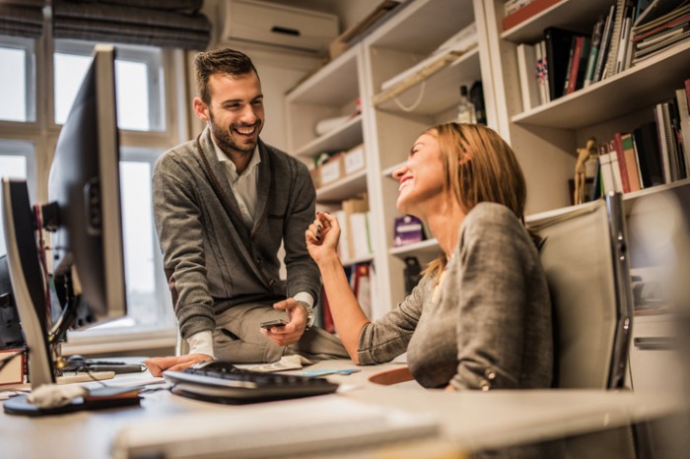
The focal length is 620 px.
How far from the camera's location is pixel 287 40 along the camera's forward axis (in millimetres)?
3768

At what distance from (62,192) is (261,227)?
2.90 feet

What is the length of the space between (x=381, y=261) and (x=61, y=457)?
101 inches

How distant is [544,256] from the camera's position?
3.27 ft

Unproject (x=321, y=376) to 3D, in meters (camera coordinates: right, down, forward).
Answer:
(-0.04, 0.26, 1.08)

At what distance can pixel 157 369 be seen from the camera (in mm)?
1216

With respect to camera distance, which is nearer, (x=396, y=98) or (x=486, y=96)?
(x=486, y=96)

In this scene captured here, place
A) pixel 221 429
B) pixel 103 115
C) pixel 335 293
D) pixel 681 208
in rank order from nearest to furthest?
pixel 221 429 < pixel 103 115 < pixel 335 293 < pixel 681 208

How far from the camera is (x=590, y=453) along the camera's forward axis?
30.2 inches

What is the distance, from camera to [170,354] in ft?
11.3

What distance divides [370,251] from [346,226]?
24 centimetres

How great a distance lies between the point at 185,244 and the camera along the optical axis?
1.59m

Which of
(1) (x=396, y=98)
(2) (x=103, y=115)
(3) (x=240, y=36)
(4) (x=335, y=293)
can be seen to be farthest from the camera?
(3) (x=240, y=36)

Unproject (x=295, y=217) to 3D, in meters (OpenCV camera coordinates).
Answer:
(-0.15, -0.04, 1.90)

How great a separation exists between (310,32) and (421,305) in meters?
2.88

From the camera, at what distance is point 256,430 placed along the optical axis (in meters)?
0.44

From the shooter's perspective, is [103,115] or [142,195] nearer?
[103,115]

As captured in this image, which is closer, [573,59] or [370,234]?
[573,59]

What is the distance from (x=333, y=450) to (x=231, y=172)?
1.44 meters

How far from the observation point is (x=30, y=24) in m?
3.28

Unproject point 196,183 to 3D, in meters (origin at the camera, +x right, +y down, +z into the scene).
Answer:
(-0.41, -0.13, 1.71)

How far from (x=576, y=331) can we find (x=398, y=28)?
238 cm

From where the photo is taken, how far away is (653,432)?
2.61 ft
